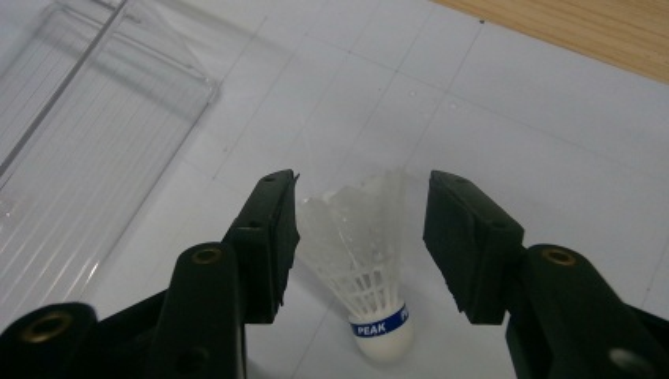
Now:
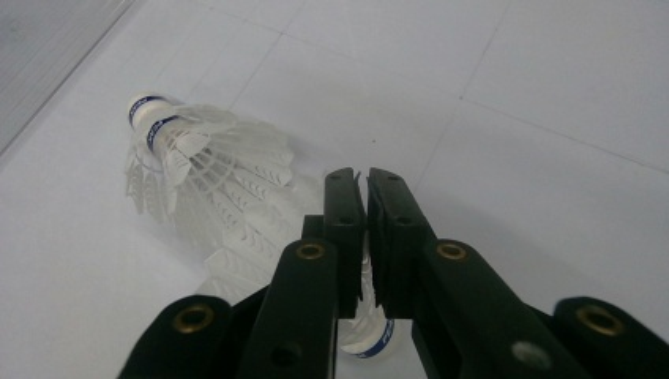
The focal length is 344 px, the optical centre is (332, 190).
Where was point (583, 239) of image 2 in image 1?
out of view
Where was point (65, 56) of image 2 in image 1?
[73, 257]
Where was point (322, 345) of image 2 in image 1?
on the gripper
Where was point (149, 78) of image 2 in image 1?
hidden
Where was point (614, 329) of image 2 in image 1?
on the gripper
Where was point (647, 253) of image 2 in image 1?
out of view
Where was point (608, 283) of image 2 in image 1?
out of view
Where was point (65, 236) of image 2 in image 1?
out of view
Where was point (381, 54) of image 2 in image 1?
hidden
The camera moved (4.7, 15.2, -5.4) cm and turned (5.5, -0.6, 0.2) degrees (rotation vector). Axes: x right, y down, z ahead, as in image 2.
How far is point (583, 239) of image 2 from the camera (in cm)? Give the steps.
In image 1: out of view, so can't triangulate
Estimated depth ≈ 15.6 cm
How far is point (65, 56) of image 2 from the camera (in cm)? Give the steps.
In image 1: (73, 257)
Lens distortion: small
Corrected for the turn = (73, 257) rotated by (-5.5, 0.6, -0.2) degrees = (73, 292)
Disparity in y = 292 - 56 = 236 px
Pixels from centre = 292 - 190 = 102 px
Depth = (focal length · move down - pixels from centre · move ahead) / disparity = (344 · 15.2 - 102 · (-5.4)) / 236 = (5228.8 - (-550.8)) / 236 = 5779.6 / 236 = 24.5 cm
